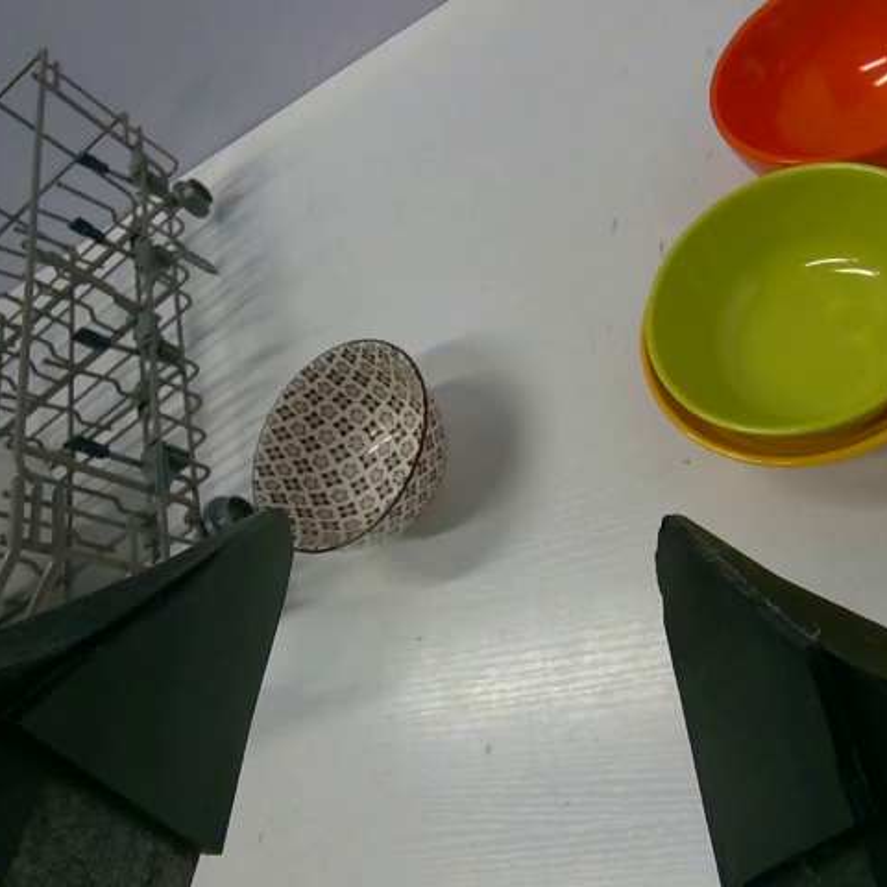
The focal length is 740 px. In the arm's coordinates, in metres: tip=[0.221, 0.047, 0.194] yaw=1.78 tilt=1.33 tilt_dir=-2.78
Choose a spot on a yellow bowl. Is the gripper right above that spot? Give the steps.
Yellow bowl: at (839, 444)
Going straight down, the gripper lands at: (729, 650)
Offset right in the picture: about 0.059 m
Offset up in the picture: about 0.060 m
Picture right, in the arm's axes = (cos(yaw), sin(yaw)) = (cos(1.78), sin(1.78)) = (-0.208, 0.978)
Picture up, in the arm's axes = (-sin(yaw), cos(yaw)) = (-0.978, -0.208)
Move = offset right * picture right + offset up * picture up = 0.059 * (-0.208, 0.978) + 0.060 * (-0.978, -0.208) = (-0.071, 0.045) m
Goal = tip + move = (0.221, 0.047) + (-0.071, 0.045) = (0.150, 0.092) m
Distance to move = sqrt((-0.071)^2 + 0.045^2) = 0.084 m
Lined up (within 0.02 m)? 0.084 >= 0.02, so no
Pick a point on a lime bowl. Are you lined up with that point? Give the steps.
Lime bowl: at (806, 300)
Going straight down, the gripper lands at: (729, 650)
Offset right in the picture: about 0.055 m
Offset up in the picture: about 0.140 m
Picture right, in the arm's axes = (cos(yaw), sin(yaw)) = (cos(1.78), sin(1.78)) = (-0.208, 0.978)
Picture up, in the arm's axes = (-sin(yaw), cos(yaw)) = (-0.978, -0.208)
Move = offset right * picture right + offset up * picture up = 0.055 * (-0.208, 0.978) + 0.140 * (-0.978, -0.208) = (-0.148, 0.025) m
Goal = tip + move = (0.221, 0.047) + (-0.148, 0.025) = (0.073, 0.072) m
Distance to move = sqrt((-0.148)^2 + 0.025^2) = 0.150 m
Lined up (within 0.02 m)? 0.150 >= 0.02, so no
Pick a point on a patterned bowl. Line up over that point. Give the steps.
Patterned bowl: at (352, 442)
Going straight down, the gripper lands at: (729, 650)
Offset right in the picture: about -0.187 m
Offset up in the picture: about 0.120 m
Picture right, in the arm's axes = (cos(yaw), sin(yaw)) = (cos(1.78), sin(1.78)) = (-0.208, 0.978)
Picture up, in the arm's axes = (-sin(yaw), cos(yaw)) = (-0.978, -0.208)
Move = offset right * picture right + offset up * picture up = -0.187 * (-0.208, 0.978) + 0.120 * (-0.978, -0.208) = (-0.078, -0.208) m
Goal = tip + move = (0.221, 0.047) + (-0.078, -0.208) = (0.143, -0.161) m
Distance to move = sqrt((-0.078)^2 + (-0.208)^2) = 0.222 m
Lined up to begin with (within 0.02 m)? 0.222 >= 0.02, so no
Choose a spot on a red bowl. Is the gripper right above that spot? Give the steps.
Red bowl: at (869, 82)
Going straight down, the gripper lands at: (729, 650)
Offset right in the picture: about 0.100 m
Offset up in the picture: about 0.243 m
Picture right, in the arm's axes = (cos(yaw), sin(yaw)) = (cos(1.78), sin(1.78)) = (-0.208, 0.978)
Picture up, in the arm's axes = (-sin(yaw), cos(yaw)) = (-0.978, -0.208)
Move = offset right * picture right + offset up * picture up = 0.100 * (-0.208, 0.978) + 0.243 * (-0.978, -0.208) = (-0.258, 0.047) m
Goal = tip + move = (0.221, 0.047) + (-0.258, 0.047) = (-0.037, 0.094) m
Distance to move = sqrt((-0.258)^2 + 0.047^2) = 0.262 m
Lined up (within 0.02 m)? 0.262 >= 0.02, so no
